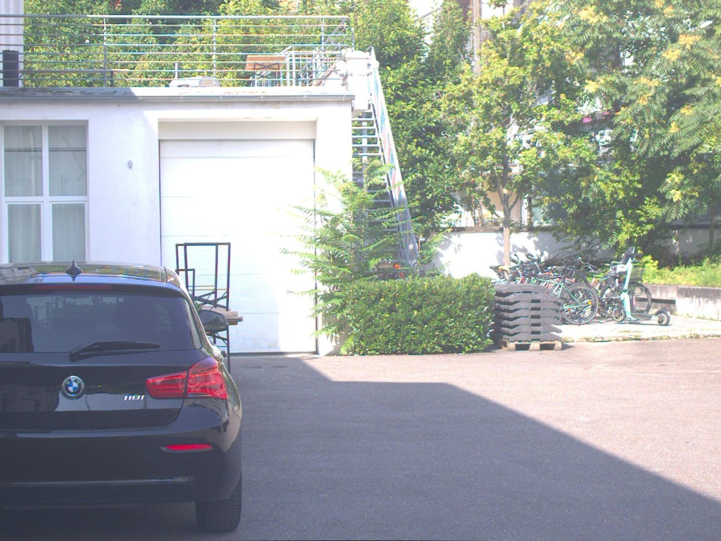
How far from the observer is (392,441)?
12.0m

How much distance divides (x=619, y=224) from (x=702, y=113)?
322cm

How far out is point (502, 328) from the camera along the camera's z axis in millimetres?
22820

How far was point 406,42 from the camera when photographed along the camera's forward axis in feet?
115

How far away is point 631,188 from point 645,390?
53.7ft

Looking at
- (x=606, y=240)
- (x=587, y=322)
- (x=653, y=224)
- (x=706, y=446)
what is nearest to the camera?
(x=706, y=446)

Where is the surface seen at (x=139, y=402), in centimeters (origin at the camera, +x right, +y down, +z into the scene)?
(-107, 64, 750)

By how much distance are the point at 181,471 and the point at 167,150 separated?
53.4 feet

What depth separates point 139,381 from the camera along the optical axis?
24.7 ft

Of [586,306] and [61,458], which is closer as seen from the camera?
[61,458]

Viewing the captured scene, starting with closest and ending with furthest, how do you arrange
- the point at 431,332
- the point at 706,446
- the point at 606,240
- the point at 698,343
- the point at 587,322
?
the point at 706,446, the point at 431,332, the point at 698,343, the point at 587,322, the point at 606,240

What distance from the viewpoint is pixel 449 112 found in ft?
115

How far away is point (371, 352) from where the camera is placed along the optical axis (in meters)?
22.4

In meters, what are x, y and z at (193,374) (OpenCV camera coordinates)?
(-0.82, 0.51, 7.61)

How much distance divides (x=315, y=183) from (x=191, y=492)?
1710 centimetres

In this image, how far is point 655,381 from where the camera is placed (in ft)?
58.2

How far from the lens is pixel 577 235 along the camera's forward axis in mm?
35595

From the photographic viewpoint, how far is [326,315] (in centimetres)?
2397

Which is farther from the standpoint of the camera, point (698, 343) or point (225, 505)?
point (698, 343)

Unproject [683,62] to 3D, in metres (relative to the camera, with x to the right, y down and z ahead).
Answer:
(6.23, -3.98, 29.78)

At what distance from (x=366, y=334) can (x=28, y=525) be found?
14144mm

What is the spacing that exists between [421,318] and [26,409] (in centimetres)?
1457

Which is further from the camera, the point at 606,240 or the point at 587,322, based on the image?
the point at 606,240
